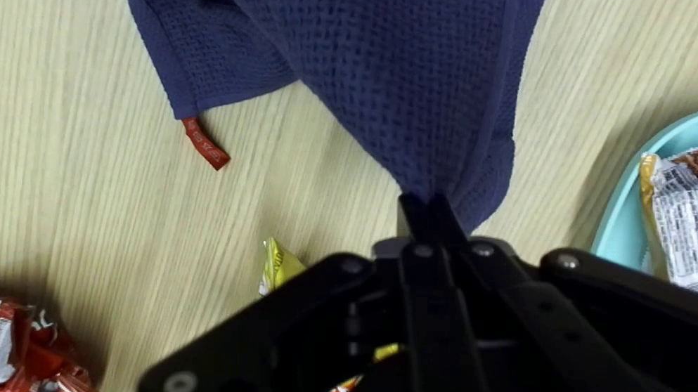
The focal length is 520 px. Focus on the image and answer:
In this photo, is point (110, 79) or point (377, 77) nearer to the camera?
point (377, 77)

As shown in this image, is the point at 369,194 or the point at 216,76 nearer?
the point at 216,76

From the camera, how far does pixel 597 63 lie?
319 mm

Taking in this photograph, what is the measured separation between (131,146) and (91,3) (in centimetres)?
9.5

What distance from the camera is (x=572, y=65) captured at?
32.0cm

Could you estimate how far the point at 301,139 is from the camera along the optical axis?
34.4 centimetres

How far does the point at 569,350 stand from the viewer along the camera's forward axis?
0.289ft

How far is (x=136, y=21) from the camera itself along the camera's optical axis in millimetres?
307

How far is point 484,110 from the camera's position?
6.81 inches

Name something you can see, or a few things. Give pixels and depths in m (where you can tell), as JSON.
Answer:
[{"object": "small red tag", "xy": [205, 144], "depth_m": 0.340}, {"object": "gathered cloth", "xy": [396, 46]}]

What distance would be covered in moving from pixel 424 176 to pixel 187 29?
211mm

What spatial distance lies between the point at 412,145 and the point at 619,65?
8.82 inches

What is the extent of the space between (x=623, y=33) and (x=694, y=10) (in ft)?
0.13

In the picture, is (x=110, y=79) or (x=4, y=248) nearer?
(x=110, y=79)

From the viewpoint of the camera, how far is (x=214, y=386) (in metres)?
0.09

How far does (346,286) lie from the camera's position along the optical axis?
0.11m

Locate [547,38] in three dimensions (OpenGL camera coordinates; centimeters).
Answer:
(12.0, 9.6, -31.6)

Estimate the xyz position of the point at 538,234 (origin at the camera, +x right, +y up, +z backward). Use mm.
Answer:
(129, -26, -359)
